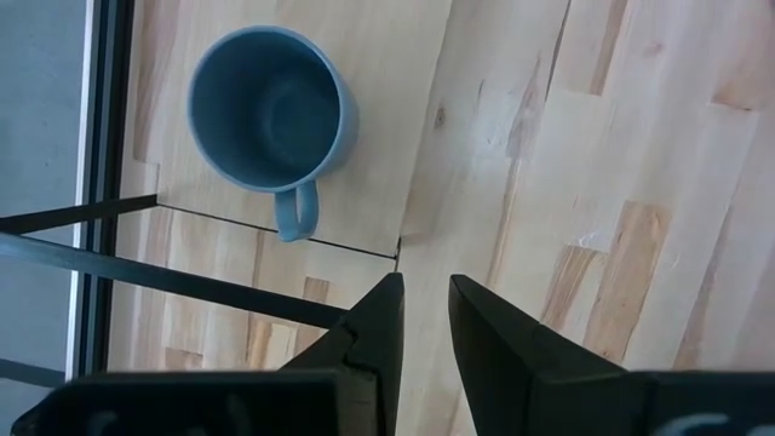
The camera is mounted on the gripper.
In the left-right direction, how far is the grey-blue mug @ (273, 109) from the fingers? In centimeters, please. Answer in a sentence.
Measured sideways from the fingers, the position of the grey-blue mug @ (273, 109) is 10.0 centimeters to the left.
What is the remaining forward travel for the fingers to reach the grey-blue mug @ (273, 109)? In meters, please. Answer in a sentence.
Along the tool axis, the grey-blue mug @ (273, 109) sits beyond the tool tip by 0.210 meters.
